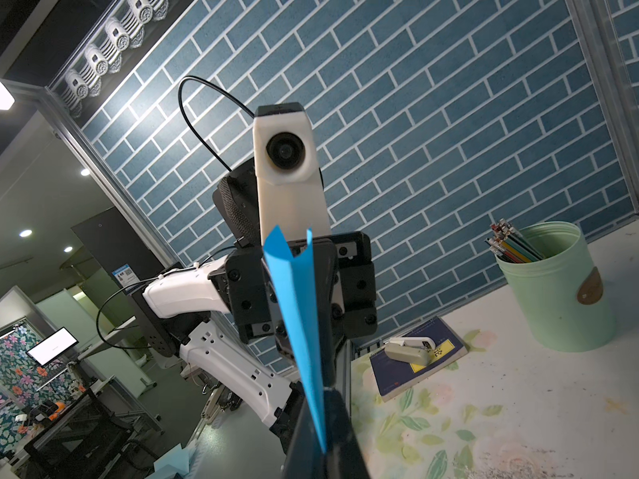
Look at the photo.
### What's the distance from my viewpoint to the green pencil cup located at column 556, row 285?
A: 36.9 centimetres B: 57.5 centimetres C: 23.7 centimetres D: 15.2 centimetres
A

### Which way is the green pencil cup located at column 556, row 285 from the fingertips, left or right, and how far?
A: right 32.7 centimetres B: left 32.7 centimetres
A

